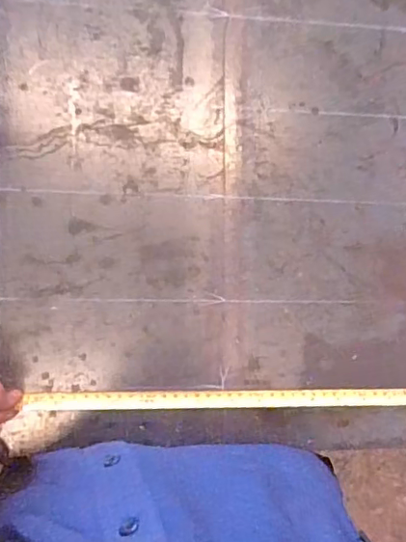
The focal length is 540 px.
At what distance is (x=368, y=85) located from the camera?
19.94 inches

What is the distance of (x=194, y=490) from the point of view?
360 mm

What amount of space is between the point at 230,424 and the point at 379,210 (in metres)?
0.24

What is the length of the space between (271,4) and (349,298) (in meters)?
0.27

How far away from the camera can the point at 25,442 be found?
1.557 ft

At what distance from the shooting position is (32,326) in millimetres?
478

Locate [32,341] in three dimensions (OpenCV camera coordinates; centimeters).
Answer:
(-15.0, 6.3, 47.9)

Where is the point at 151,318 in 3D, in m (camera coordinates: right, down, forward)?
(-0.046, 0.044, 0.491)

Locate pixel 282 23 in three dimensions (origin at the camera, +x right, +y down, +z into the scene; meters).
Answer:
(0.072, -0.222, 0.502)

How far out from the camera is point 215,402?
1.608 feet

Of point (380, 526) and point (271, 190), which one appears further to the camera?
point (380, 526)

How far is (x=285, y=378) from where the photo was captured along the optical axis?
19.66 inches

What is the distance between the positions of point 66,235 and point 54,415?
0.523 feet

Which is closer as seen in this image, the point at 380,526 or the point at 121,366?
the point at 121,366

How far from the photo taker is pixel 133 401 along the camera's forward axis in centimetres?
48.5

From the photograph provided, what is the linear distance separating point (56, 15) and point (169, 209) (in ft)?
0.61

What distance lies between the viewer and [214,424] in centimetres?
49.0

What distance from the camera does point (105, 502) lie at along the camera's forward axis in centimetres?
34.5

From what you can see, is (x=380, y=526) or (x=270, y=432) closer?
(x=270, y=432)

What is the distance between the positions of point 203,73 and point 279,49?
7.3cm

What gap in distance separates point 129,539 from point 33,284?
0.25 metres
